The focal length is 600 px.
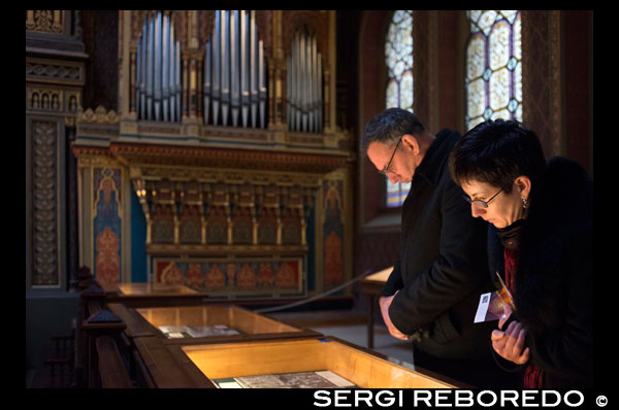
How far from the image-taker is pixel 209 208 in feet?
31.2

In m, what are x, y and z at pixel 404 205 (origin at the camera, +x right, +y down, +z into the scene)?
(0.37, 0.00, 2.34)

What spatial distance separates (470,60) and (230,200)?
13.7 ft

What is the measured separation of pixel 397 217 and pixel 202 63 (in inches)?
151

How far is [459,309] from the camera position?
2094 millimetres

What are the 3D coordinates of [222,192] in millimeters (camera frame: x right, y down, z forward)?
(-1373, -203, 9523)

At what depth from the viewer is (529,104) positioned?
655cm

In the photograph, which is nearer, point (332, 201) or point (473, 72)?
point (473, 72)

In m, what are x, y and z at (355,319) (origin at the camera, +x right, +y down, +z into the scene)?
(0.71, 1.77, 9.32)

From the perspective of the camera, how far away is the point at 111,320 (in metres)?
2.29

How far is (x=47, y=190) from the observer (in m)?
8.94

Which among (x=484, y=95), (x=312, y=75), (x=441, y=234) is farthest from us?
(x=312, y=75)

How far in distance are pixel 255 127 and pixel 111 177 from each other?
2.30 m

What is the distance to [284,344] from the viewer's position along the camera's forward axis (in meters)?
2.40

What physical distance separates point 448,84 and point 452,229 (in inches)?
271

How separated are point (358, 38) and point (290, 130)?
2375mm

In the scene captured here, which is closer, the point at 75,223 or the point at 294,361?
the point at 294,361

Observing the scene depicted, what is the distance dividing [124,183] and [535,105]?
19.5ft

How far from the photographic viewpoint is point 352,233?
10602 mm

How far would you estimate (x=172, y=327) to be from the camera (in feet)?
12.1

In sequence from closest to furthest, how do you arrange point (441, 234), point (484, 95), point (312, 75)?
point (441, 234)
point (484, 95)
point (312, 75)

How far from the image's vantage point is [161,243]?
363 inches
